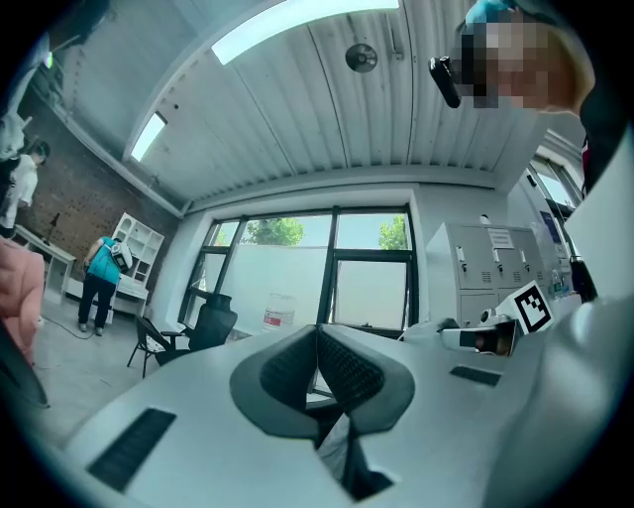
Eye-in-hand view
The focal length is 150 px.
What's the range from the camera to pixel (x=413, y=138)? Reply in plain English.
Estimated at 1.30 meters.
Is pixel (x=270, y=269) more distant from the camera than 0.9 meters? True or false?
True
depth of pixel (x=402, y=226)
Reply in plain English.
It's 1.87 meters away.
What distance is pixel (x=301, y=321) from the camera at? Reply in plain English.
The camera is 1.78 meters from pixel (x=301, y=321).
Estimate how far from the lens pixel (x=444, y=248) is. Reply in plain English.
The depth is 0.90 meters.
